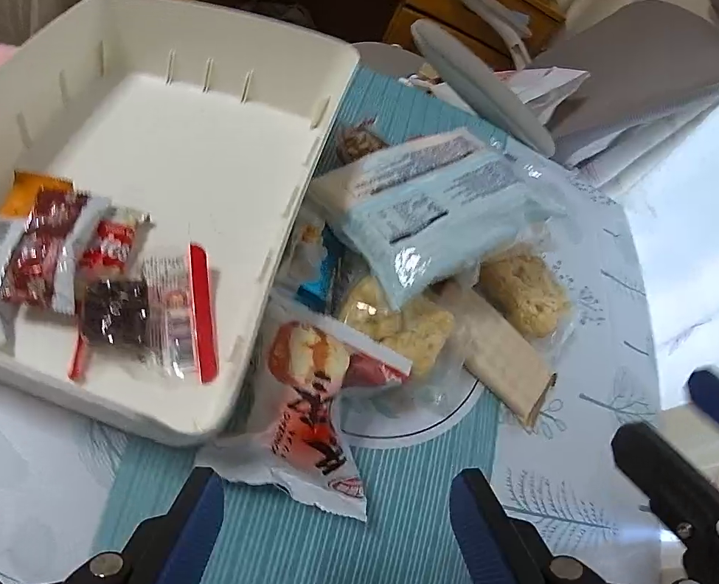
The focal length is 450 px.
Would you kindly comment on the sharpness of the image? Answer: Somewhat soft and slightly blurry.
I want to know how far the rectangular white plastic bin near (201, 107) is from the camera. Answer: approximately 364 millimetres
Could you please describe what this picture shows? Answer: A white plastic bin holding a few wrapped snacks sits beside a pile of other packaged items on a patterned cloth, with dark gripper fingers at the edge of the view.
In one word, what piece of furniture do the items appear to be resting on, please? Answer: Table
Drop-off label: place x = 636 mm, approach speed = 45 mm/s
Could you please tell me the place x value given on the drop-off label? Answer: The place x value is 636 mm.
